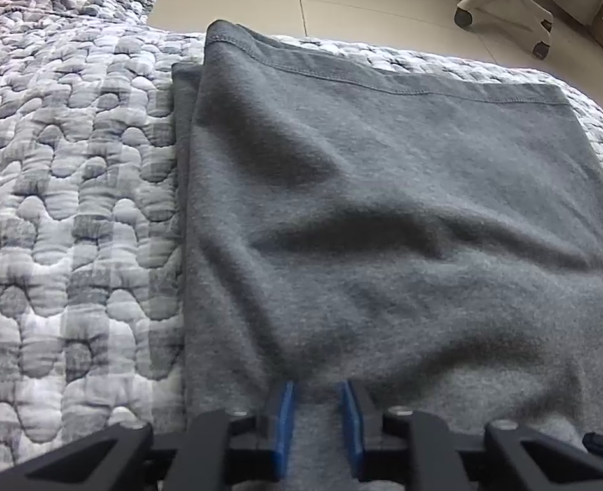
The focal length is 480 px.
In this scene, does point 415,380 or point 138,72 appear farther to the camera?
point 138,72

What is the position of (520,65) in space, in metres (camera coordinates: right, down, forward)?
(0.701, -0.595, 1.354)

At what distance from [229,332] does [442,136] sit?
17.1cm

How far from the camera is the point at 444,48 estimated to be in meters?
1.291

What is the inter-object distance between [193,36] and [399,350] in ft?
0.932

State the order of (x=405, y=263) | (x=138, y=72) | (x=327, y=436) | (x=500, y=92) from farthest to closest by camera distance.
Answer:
1. (x=500, y=92)
2. (x=138, y=72)
3. (x=405, y=263)
4. (x=327, y=436)

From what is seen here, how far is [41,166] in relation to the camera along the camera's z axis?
212 mm

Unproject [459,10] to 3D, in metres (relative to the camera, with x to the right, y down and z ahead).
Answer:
(0.519, -0.796, 1.402)

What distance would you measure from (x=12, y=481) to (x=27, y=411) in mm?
100

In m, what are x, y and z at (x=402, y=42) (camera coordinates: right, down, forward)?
(0.282, -0.582, 1.254)

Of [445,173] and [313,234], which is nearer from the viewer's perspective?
[313,234]

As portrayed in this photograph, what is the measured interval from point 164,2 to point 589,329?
4.357 feet

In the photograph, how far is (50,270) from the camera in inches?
7.11

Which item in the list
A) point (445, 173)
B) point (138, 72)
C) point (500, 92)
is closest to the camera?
point (445, 173)

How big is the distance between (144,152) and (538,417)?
0.730ft

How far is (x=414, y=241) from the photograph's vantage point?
202 millimetres

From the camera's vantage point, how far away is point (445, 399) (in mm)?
164

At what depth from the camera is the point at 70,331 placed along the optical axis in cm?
16.7

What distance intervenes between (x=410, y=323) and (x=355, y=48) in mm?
270

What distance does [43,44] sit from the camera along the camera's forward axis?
0.294m

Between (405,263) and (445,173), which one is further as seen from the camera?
(445,173)

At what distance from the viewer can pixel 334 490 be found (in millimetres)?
141

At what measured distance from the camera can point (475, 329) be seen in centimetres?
18.0
